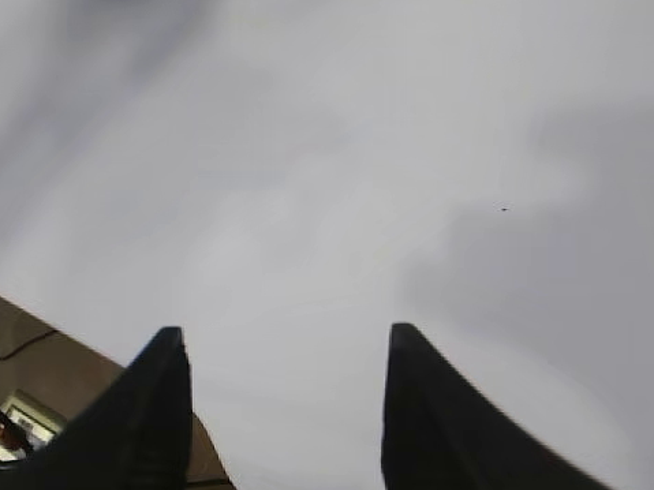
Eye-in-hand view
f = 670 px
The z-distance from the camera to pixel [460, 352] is 34.8 cm.
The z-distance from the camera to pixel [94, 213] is 38.9 cm.
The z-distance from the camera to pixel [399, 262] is 37.0 cm.
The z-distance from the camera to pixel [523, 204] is 38.2 cm.
